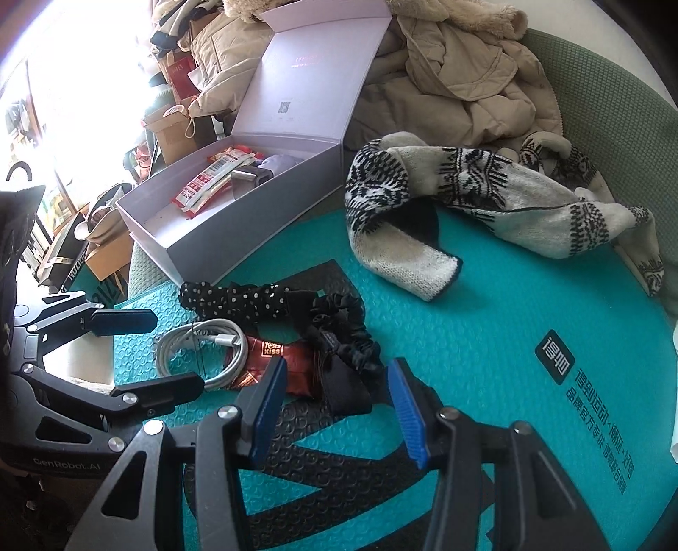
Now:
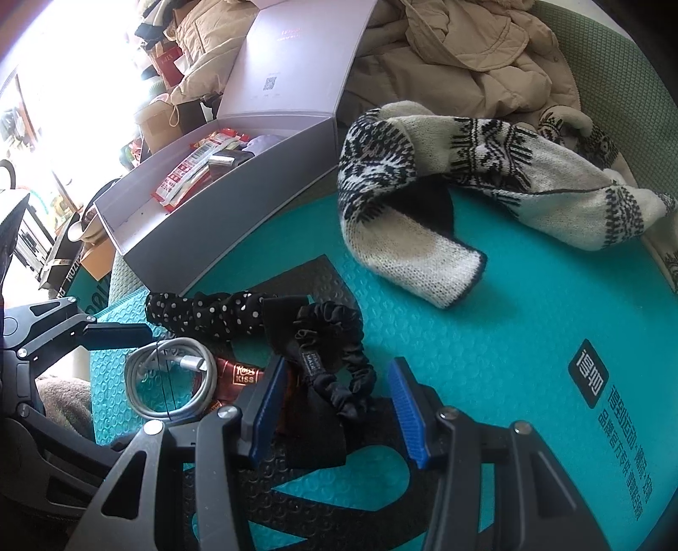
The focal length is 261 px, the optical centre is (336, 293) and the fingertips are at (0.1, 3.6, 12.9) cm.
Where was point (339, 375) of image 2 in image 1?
[353, 346]
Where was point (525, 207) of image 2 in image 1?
[499, 222]
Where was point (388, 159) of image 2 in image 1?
[386, 183]
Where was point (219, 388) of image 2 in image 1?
[249, 361]
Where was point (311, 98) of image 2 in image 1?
[321, 125]
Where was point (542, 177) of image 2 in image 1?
[515, 197]
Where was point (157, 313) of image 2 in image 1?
[193, 297]
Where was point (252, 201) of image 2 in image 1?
[272, 213]
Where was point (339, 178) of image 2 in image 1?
[346, 197]
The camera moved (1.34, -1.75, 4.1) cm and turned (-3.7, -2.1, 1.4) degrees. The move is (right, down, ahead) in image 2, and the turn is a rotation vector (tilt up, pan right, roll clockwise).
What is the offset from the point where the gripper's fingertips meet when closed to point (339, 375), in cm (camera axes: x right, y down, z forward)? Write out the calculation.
In image 1: (353, 346)
Lens distortion: small
Corrected for the turn = (353, 346) rotated by (3.7, 2.1, -1.4) degrees = (363, 328)
Disparity in y = 328 - 375 = -47 px
Pixels from centre = 328 - 293 = 35 px
Depth = (focal length · move down - pixels from centre · move ahead) / disparity = (261 · (-1.75) - 35 · 4.1) / (-47) = (-456.75 - 143.5) / (-47) = -600.25 / (-47) = 12.8 cm
Right of the camera ≈ 0.2 cm
Down from the camera ≈ 4.2 cm
From the fingertips = (right, down, depth) - fingertips = (0.2, 4.2, 12.8) - (0.1, 3.6, 12.9) = (0.1, 0.6, -0.1) cm
Between the fingers? yes
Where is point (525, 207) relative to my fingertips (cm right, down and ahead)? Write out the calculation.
In image 1: (499, 222)
Lens distortion: too large to triangulate
Depth ≈ 16.2 cm
Right of the camera ≈ 15.3 cm
Down from the camera ≈ -7.0 cm
From the fingertips = (right, down, depth) - fingertips = (15.3, -7.0, 16.2) - (0.1, 3.6, 12.9) = (15.2, -10.6, 3.3) cm
Between the fingers? no
